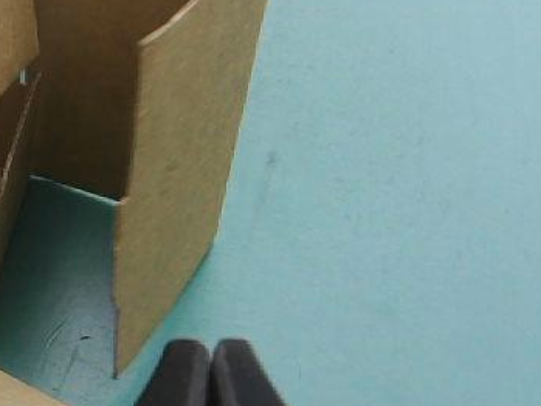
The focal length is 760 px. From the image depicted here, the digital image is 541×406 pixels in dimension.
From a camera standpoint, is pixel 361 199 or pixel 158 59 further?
pixel 361 199

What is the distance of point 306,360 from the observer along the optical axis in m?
0.365

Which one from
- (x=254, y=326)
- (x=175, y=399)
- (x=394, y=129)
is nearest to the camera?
(x=175, y=399)

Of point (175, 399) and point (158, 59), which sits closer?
point (175, 399)

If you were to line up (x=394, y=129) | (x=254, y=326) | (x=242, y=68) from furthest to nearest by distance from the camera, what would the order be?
(x=394, y=129) > (x=254, y=326) > (x=242, y=68)

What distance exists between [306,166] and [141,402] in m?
0.335

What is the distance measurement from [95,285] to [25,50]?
121 mm

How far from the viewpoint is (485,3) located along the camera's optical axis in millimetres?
525

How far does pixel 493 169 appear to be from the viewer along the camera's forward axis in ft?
1.474

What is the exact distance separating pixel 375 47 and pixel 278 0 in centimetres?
6.9

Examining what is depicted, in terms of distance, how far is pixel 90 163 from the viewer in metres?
0.372

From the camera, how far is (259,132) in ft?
1.418

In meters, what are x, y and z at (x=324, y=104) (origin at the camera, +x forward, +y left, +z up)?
(0.453, -0.032, 0.058)

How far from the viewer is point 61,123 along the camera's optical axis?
1.151 ft

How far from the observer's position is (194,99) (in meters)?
0.248

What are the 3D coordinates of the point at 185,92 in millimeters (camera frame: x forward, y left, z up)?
(235, 26, 34)

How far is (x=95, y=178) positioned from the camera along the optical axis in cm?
38.1

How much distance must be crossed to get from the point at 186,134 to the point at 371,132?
210 mm

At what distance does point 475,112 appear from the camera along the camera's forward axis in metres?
0.470

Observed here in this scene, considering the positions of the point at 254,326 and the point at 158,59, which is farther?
the point at 254,326

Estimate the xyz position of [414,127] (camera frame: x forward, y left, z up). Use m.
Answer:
(0.456, -0.083, 0.044)

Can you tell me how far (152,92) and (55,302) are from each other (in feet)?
0.584

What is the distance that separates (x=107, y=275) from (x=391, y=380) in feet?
0.471
